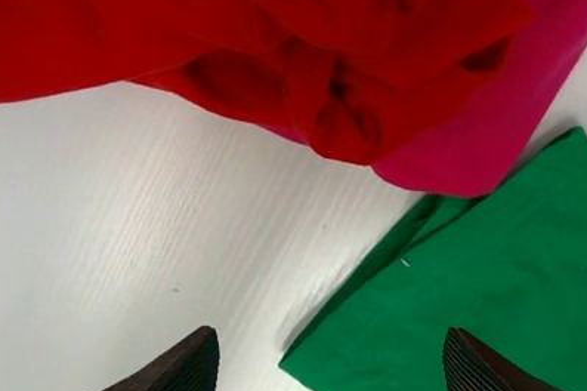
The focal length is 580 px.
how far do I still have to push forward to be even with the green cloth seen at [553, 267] 8.9cm
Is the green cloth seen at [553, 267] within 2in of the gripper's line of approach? No
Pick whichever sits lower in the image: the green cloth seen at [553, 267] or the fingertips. The fingertips
